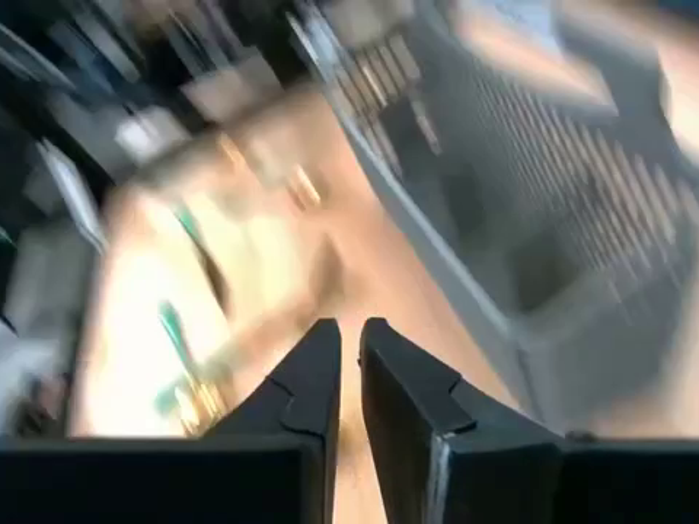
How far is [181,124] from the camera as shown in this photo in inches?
28.54

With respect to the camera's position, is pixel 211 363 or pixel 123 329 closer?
pixel 211 363

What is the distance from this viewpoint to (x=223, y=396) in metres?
0.401

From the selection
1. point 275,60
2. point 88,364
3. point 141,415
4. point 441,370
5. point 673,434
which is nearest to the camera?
point 441,370

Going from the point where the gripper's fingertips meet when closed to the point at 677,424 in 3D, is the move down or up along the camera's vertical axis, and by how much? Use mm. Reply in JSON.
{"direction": "down", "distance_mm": 73}

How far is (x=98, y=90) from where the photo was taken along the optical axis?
70.0cm

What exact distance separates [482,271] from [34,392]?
45.6 centimetres

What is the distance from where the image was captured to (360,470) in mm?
326

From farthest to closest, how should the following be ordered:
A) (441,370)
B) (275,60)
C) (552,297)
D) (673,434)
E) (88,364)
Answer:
(275,60) > (88,364) > (552,297) > (673,434) > (441,370)

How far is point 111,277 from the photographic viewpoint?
0.571 meters

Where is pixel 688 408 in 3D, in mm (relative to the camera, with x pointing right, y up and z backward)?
(189, -82, -283)

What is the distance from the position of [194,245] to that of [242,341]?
16.8 centimetres

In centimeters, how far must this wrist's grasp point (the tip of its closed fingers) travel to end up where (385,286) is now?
30.0

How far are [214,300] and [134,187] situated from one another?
318mm

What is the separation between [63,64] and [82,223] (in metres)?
0.243

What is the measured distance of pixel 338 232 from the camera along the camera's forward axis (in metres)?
0.466

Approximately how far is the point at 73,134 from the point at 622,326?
76.3 centimetres

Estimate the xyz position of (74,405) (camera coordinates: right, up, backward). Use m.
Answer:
(-0.282, -0.148, -0.462)

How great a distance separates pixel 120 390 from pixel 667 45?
60.3 cm

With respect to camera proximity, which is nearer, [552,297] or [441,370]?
[441,370]

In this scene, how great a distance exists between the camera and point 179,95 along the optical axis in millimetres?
721

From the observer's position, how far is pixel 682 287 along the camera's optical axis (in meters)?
0.209

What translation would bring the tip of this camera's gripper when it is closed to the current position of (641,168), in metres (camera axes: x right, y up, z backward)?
(0.129, 0.060, -0.112)

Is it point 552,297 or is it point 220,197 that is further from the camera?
point 220,197

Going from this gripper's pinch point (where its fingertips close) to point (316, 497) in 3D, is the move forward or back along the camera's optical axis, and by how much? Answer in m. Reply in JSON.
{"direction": "back", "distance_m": 0.066}

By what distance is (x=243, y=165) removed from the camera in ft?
1.974

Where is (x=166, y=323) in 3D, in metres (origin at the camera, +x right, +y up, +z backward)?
(-0.192, -0.065, -0.481)
